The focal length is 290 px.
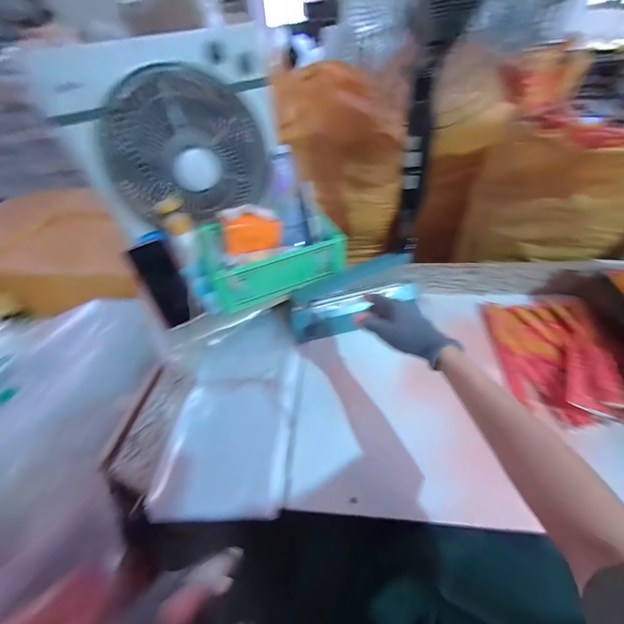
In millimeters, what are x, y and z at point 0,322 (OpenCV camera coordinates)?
(-1248, 42, 1156)

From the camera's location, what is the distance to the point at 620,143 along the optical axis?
1.670 ft

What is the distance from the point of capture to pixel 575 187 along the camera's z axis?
0.59 metres

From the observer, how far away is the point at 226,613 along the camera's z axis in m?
0.70

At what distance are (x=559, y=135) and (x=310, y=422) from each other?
74.2cm

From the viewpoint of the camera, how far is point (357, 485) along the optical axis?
1.499 feet

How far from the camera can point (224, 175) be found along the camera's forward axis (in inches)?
24.44

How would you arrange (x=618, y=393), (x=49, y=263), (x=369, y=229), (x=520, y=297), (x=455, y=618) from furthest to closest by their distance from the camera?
(x=49, y=263), (x=369, y=229), (x=520, y=297), (x=618, y=393), (x=455, y=618)

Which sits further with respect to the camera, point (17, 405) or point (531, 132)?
point (17, 405)

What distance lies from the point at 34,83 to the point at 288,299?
0.58 metres

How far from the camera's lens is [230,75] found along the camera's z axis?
54.8 centimetres

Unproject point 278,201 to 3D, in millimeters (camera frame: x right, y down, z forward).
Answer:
(-79, -256, 667)

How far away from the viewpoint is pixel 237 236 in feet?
1.99

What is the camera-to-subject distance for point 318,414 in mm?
547

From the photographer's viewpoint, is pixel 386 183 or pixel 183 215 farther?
pixel 386 183

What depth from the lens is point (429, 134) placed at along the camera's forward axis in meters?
0.63

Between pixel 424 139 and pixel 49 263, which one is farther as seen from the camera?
pixel 49 263

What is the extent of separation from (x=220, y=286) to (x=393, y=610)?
56.5cm

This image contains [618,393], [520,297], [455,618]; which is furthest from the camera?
[520,297]

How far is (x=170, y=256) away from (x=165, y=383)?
0.802 ft

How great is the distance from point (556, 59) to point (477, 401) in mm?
1060

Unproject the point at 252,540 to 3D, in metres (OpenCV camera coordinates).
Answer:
(-0.159, 0.609, 0.771)

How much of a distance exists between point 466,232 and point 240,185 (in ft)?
1.99
